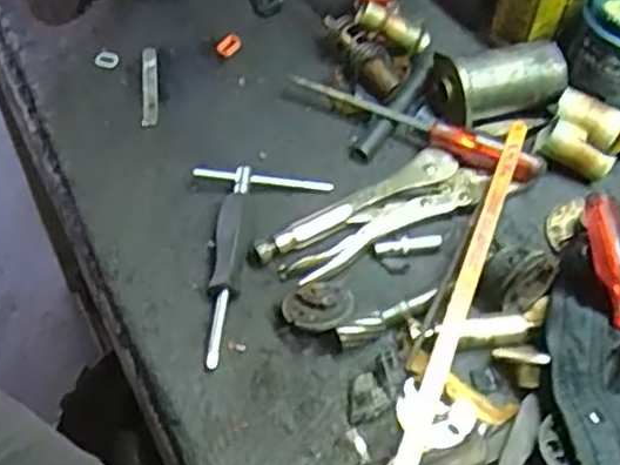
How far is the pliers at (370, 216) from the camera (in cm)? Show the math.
Edges: (281, 278), (485, 175)
Real size across the line of sight ≈ 17.6 cm
Size in the image = √((485 − 281)² + (278 − 175)²) = 229 px
Focal length ≈ 740 px
Depth = focal length × real size / size in the image = 740 × 17.6 / 229 = 56.9 cm
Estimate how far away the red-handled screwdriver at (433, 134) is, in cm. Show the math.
Edges: (292, 84), (543, 163)
Real size across the line of sight ≈ 21.9 cm
Size in the image = √((543 − 292)² + (163 − 84)²) = 263 px
Depth = focal length × real size / size in the image = 740 × 21.9 / 263 = 61.6 cm
